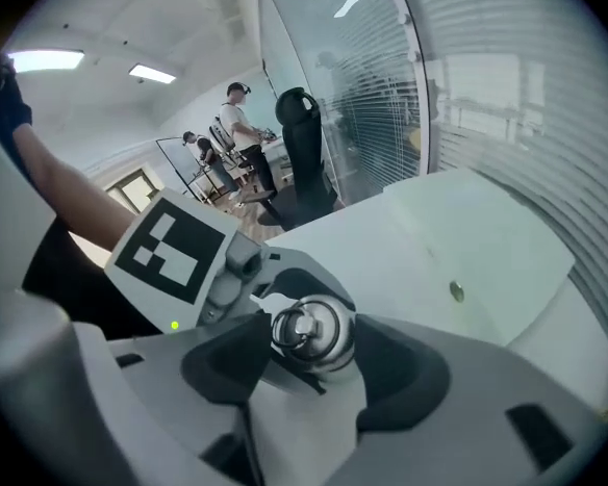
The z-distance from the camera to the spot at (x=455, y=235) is 6.8in.
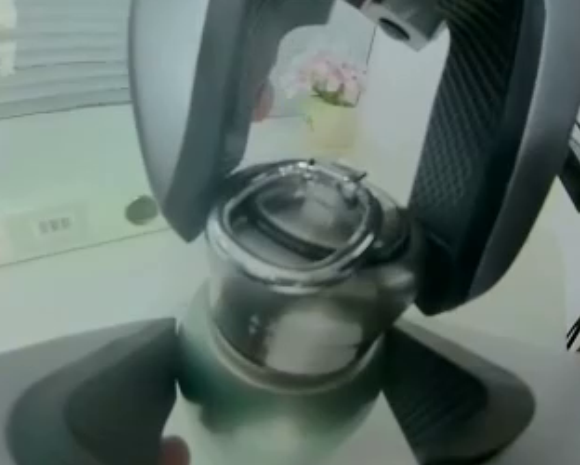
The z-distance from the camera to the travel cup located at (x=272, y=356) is 2.0in.
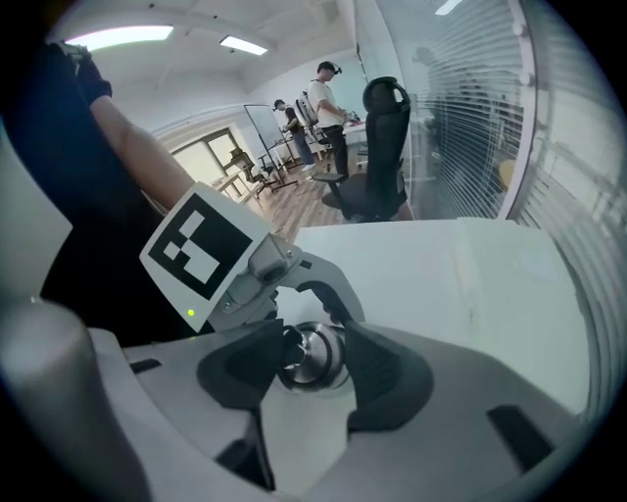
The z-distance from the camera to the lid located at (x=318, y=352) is 3.4in.
